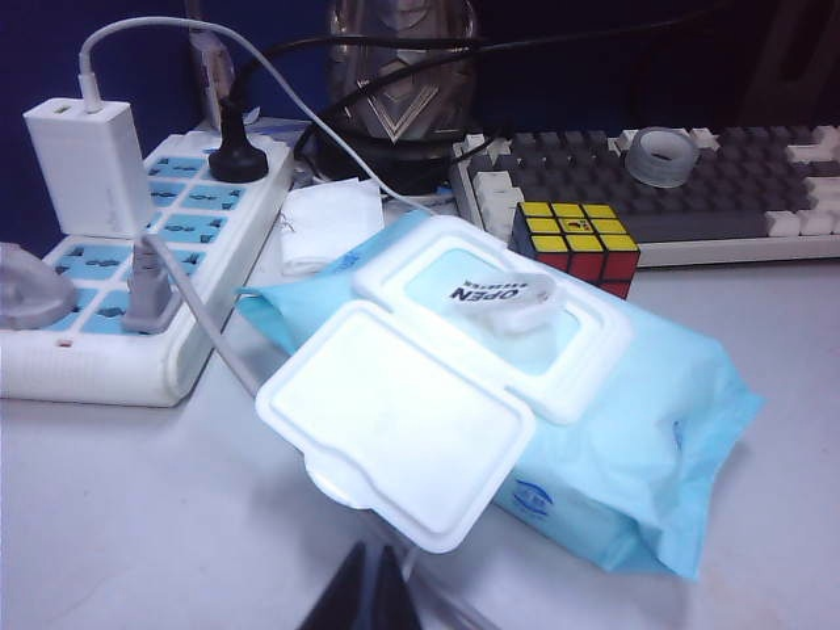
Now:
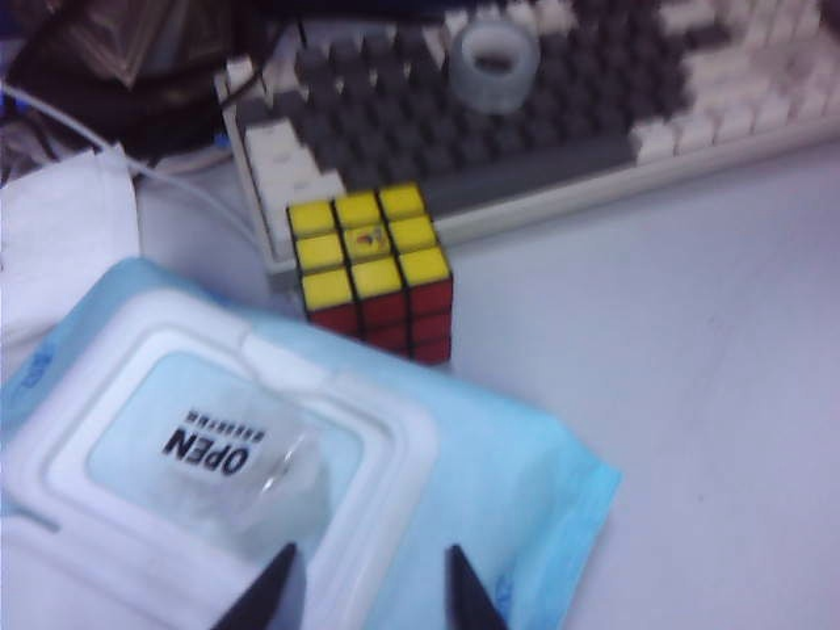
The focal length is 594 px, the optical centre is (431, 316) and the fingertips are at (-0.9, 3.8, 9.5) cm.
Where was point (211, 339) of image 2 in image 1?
[482, 244]
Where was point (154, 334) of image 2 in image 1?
[446, 236]
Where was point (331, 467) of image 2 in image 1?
[557, 330]
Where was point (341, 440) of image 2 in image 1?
[563, 316]
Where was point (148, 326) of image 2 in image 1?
[443, 231]
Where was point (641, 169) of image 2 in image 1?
[773, 240]
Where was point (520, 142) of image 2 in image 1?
[679, 206]
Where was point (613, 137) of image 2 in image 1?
[752, 213]
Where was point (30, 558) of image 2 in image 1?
[374, 323]
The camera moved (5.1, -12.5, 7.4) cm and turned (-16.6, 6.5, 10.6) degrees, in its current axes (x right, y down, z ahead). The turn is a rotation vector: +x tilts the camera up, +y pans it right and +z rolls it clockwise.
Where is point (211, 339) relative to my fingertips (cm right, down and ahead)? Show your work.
Same point in image 1: (482, 244)
Lens distortion: small
Without the rotation = (482, 244) rotated by (16.6, -6.5, -10.6) degrees = (384, 56)
Disparity in y = 56 - 339 = -283 px
Pixels from centre = 56 - 316 = -260 px
Depth = (focal length * move down - pixels from centre * move ahead) / disparity = (594 * (-12.5) - (-260) * 7.4) / (-283) = (-7425 - (-1924)) / (-283) = -5501 / (-283) = 19.4 cm
Right of the camera = (x - centre x) * depth / focal length = (211 - 431) * 19.4 / 594 = -7.2 cm
Down from the camera = (y - centre y) * depth / focal length = (339 - 316) * 19.4 / 594 = 0.8 cm
From the fingertips = (right, down, depth) - fingertips = (-7.2, 0.8, 19.4) - (-0.9, 3.8, 9.5) = (-6.3, -3.0, 9.9) cm
Between the fingers? no
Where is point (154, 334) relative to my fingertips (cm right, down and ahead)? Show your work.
Same point in image 1: (446, 236)
Lens distortion: small
Without the rotation = (446, 236) rotated by (16.6, -6.5, -10.6) degrees = (343, 53)
Disparity in y = 53 - 334 = -281 px
Pixels from centre = 53 - 316 = -263 px
Depth = (focal length * move down - pixels from centre * move ahead) / disparity = (594 * (-12.5) - (-263) * 7.4) / (-281) = (-7425 - (-1946.2)) / (-281) = -5478.8 / (-281) = 19.5 cm
Right of the camera = (x - centre x) * depth / focal length = (154 - 431) * 19.5 / 594 = -9.1 cm
Down from the camera = (y - centre y) * depth / focal length = (334 - 316) * 19.5 / 594 = 0.6 cm
From the fingertips = (right, down, depth) - fingertips = (-9.1, 0.6, 19.5) - (-0.9, 3.8, 9.5) = (-8.2, -3.2, 10.0) cm
Between the fingers? no
